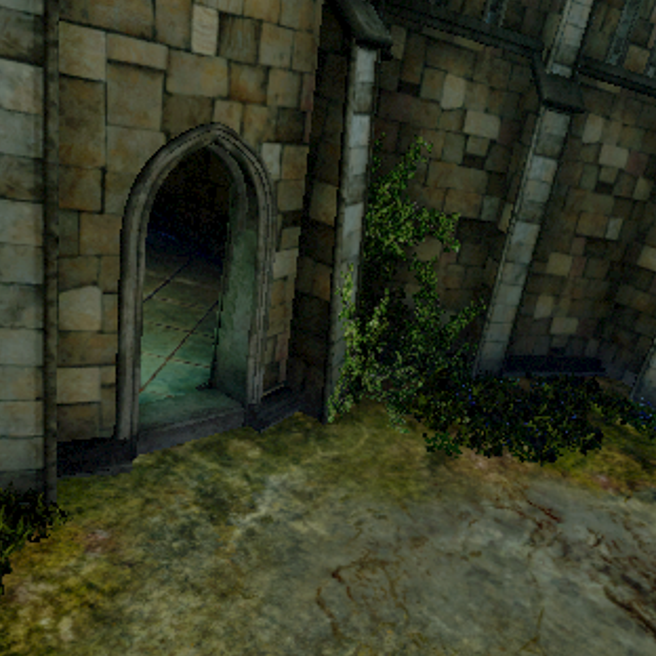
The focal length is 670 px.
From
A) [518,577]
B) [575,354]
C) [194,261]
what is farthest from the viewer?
[194,261]

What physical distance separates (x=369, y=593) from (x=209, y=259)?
34.0ft

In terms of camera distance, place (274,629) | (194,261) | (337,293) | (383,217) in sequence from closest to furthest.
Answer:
(274,629)
(337,293)
(383,217)
(194,261)

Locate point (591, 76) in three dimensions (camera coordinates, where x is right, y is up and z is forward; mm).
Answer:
(4732, 4437, 11717)

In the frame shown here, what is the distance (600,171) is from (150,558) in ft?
34.1

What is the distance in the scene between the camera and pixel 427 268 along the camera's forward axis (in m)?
12.0

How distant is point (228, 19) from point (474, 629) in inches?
277

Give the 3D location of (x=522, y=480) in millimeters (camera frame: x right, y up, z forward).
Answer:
(2947, -2313, 9633)

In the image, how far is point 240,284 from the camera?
9500 millimetres

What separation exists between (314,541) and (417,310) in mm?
5254

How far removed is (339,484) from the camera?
29.4ft

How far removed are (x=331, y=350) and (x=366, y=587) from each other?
3.76 metres

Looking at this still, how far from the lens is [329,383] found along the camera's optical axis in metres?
10.2

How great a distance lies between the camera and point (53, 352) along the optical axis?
734 cm

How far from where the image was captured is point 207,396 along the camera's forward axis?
10.0m

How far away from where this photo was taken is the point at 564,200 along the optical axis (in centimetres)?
1256

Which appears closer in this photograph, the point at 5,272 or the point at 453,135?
the point at 5,272

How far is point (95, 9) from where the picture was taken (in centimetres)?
711

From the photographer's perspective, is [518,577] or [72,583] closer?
[72,583]

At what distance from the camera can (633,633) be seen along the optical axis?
7.01 m

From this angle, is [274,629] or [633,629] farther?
[633,629]

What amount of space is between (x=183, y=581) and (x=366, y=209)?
5.68 m

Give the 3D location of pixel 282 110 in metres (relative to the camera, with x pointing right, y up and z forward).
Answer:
(-0.46, 2.63, 8.76)
